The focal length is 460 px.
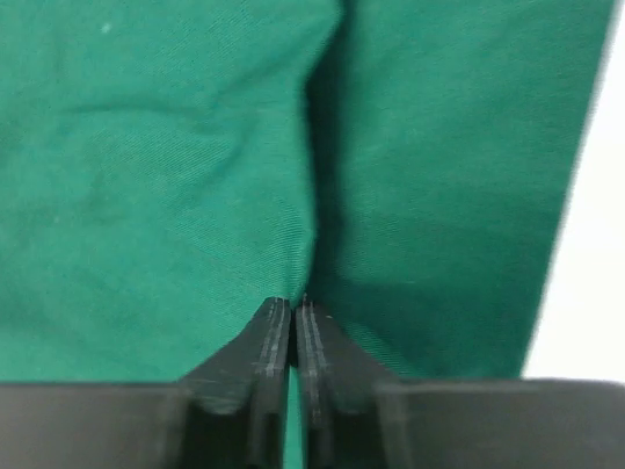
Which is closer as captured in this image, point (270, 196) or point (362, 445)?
point (362, 445)

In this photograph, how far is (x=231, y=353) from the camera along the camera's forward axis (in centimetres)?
9.2

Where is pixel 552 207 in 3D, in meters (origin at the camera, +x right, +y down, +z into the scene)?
(0.070, -0.008, 0.135)

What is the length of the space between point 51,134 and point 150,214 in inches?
2.34

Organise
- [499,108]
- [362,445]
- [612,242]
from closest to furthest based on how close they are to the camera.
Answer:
1. [362,445]
2. [612,242]
3. [499,108]

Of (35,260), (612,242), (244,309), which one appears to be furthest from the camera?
(35,260)

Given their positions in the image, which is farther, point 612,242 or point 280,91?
point 280,91

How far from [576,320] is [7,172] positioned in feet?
0.80

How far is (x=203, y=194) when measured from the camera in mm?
183

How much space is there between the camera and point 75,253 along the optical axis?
21.4 cm

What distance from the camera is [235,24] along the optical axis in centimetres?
16.0

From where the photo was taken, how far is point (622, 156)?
10.6cm

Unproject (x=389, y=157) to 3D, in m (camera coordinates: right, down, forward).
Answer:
(0.025, -0.025, 0.149)

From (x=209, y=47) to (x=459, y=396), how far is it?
0.16 meters

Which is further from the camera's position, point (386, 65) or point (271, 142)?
point (271, 142)

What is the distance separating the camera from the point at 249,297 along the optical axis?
195mm

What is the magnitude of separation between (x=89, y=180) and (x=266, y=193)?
0.09 m

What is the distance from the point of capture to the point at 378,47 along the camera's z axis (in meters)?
0.14

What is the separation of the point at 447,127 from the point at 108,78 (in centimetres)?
13.1

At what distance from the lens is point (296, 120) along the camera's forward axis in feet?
0.53

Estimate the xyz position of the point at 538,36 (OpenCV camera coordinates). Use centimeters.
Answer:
(6.1, -5.4, 12.6)

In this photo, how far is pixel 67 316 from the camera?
232 millimetres

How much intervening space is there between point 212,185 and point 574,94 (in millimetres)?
125
